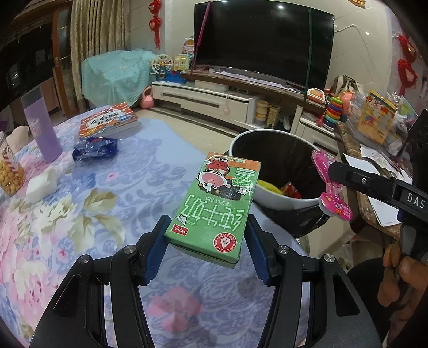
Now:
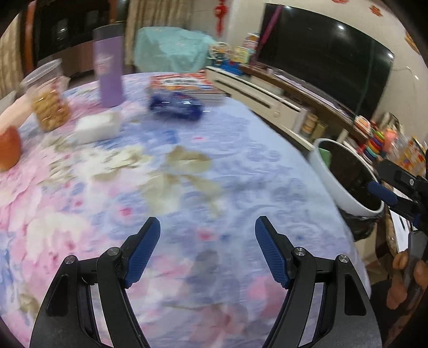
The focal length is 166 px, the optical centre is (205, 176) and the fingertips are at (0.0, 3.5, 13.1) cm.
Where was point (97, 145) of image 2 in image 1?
[44, 202]
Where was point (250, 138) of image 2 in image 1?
[156, 160]
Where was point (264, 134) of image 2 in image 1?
[175, 149]
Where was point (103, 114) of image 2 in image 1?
[44, 174]
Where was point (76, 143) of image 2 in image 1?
[31, 203]
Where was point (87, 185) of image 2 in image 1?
[39, 238]
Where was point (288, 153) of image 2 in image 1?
[194, 165]
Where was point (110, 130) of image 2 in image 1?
[49, 187]
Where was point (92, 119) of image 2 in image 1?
[36, 181]
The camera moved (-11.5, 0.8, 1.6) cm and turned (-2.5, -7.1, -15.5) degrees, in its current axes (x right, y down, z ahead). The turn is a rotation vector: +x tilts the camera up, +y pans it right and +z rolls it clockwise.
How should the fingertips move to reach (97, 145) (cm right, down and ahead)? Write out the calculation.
Same point in image 1: (44, 202)
Lens distortion: too large to triangulate
Depth by eye: about 21.9 cm
Right of the camera: about -17.2 cm
Down from the camera: about -4.9 cm
From the fingertips = (right, down, depth) - fingertips = (-17.2, -4.9, 21.9) - (0.0, 3.5, 13.1) = (-17.2, -8.4, 8.8) cm
Between the fingers? no
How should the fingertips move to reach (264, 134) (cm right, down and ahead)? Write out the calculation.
Same point in image 1: (175, 149)
Lens distortion: too large to triangulate
Depth by eye: about 29.2 cm
Right of the camera: about 11.2 cm
Down from the camera: about -8.0 cm
From the fingertips = (right, down, depth) - fingertips = (11.2, -8.0, 29.2) - (0.0, 3.5, 13.1) = (11.2, -11.5, 16.1) cm
Between the fingers? no
